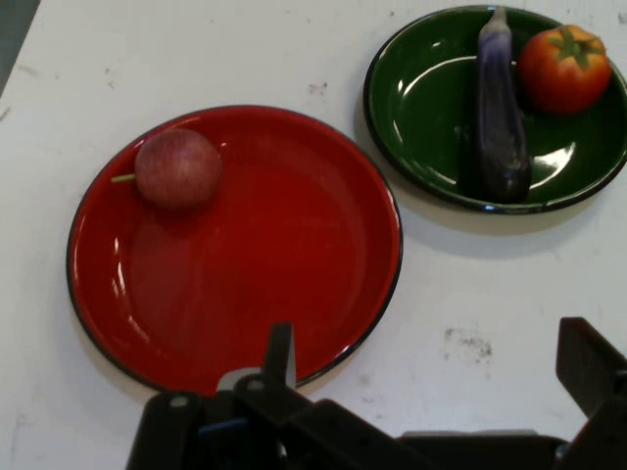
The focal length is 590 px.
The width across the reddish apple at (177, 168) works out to 6.6 centimeters.
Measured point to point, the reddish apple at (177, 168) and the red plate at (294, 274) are 12.0 centimeters apart.
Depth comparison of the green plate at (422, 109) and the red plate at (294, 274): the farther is the green plate.
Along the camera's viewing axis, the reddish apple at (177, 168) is 45.0 centimeters out.
